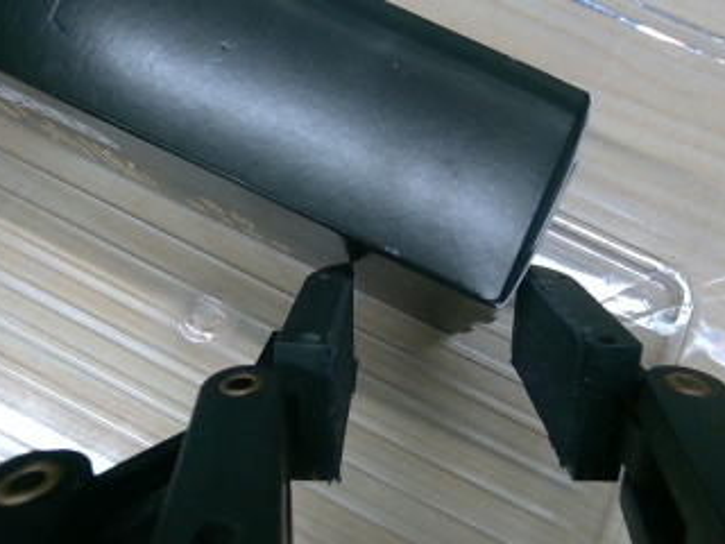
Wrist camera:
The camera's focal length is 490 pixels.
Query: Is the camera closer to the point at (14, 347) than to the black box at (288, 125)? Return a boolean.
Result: false
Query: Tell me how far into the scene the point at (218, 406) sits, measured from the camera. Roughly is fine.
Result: 7 cm
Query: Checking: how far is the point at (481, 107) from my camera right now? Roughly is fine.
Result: 8 cm
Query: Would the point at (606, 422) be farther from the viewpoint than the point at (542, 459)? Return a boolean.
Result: false
